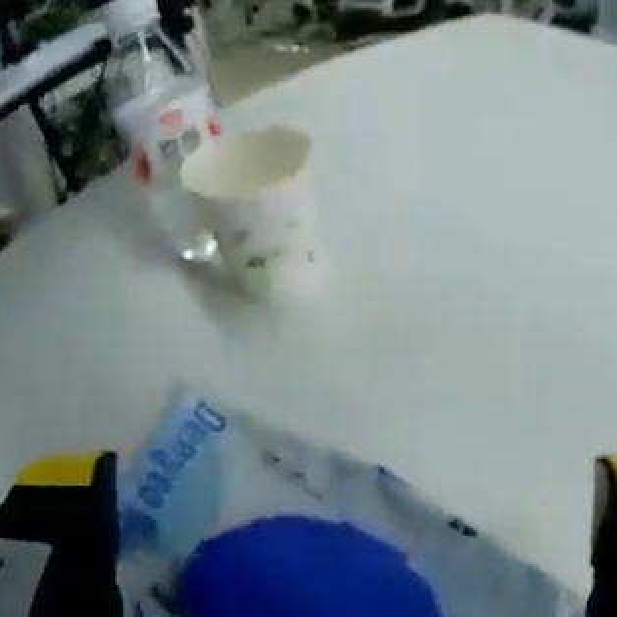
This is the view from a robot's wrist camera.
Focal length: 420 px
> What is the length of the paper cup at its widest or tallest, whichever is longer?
Probably 3.6 in.
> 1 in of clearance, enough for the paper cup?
no
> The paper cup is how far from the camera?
I'd say 8.8 in.
